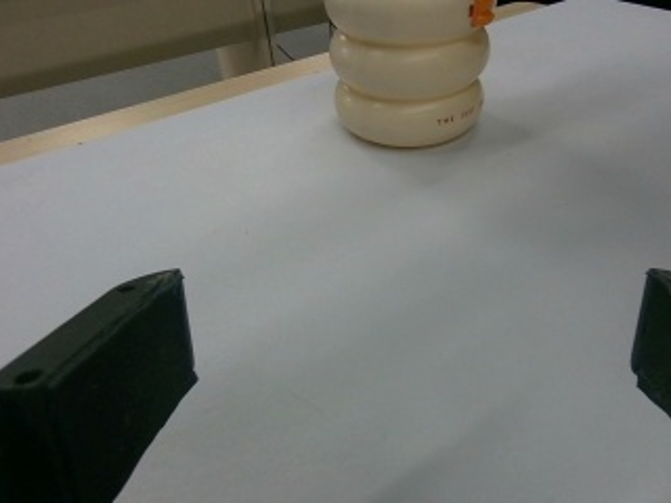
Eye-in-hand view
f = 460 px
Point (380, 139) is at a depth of 0.297 meters.
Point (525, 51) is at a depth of 0.419 meters.
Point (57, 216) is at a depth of 0.277 meters.
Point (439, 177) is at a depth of 0.276 meters.
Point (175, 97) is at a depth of 0.448 meters.
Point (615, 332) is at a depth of 0.182 meters.
